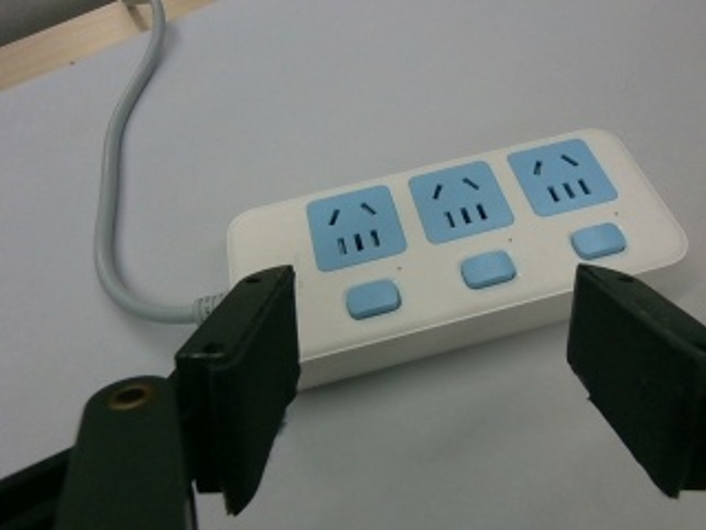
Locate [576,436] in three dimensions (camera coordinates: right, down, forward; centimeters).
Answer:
(7.9, 6.0, 16.1)

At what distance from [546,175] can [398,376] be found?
3.87 inches

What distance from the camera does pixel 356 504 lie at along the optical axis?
0.16m

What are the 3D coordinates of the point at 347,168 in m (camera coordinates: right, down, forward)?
(-0.002, -0.048, 0.242)

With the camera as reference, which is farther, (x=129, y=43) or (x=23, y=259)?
(x=129, y=43)

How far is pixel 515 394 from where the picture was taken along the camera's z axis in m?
0.17

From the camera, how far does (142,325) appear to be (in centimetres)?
21.1

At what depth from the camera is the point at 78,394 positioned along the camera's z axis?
0.653 feet

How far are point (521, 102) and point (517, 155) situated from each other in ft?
0.25

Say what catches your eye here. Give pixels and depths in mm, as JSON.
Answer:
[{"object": "power strip", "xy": [460, 237], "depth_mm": 175}]

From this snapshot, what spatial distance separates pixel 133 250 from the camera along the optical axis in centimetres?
23.3

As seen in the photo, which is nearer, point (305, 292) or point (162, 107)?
point (305, 292)

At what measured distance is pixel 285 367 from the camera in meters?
0.09

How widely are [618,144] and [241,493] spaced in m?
0.19

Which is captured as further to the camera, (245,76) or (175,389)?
(245,76)

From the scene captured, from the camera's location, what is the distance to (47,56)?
368 mm

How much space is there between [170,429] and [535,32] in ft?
1.00

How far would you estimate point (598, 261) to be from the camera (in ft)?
0.53
